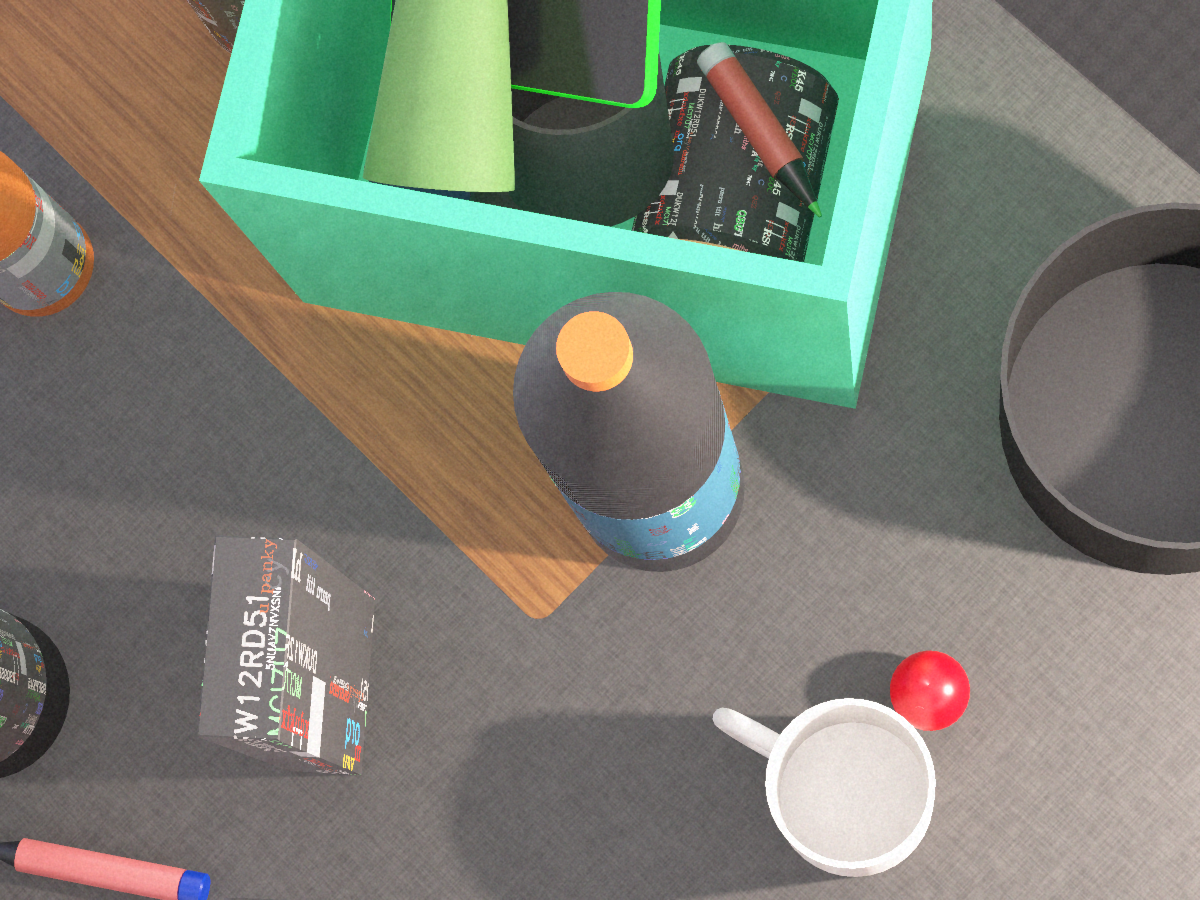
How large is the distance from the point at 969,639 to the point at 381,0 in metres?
0.454

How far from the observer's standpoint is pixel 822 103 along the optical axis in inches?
53.64

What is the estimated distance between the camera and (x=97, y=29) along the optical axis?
4.886ft

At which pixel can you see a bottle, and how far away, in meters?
(632, 429), 1.140 meters

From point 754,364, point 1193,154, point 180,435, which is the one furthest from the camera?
point 1193,154

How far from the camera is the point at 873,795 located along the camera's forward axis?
1.356 meters

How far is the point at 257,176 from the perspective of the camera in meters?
1.228

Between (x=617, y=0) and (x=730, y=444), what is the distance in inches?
8.56

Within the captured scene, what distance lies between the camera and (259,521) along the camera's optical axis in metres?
1.423

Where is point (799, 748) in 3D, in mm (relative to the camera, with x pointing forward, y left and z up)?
(1365, -101, -151)

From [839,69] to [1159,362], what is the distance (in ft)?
0.753

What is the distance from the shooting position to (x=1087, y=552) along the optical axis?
4.468 feet

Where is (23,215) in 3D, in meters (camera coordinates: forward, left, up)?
(1.349, 0.288, 0.117)

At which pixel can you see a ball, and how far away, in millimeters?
[930,690], 1328 millimeters

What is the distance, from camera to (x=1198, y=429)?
4.509ft

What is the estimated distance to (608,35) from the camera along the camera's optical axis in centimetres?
122.7

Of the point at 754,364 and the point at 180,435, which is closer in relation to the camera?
the point at 754,364

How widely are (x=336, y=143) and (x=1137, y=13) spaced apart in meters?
1.209

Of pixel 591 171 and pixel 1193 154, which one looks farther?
pixel 1193 154
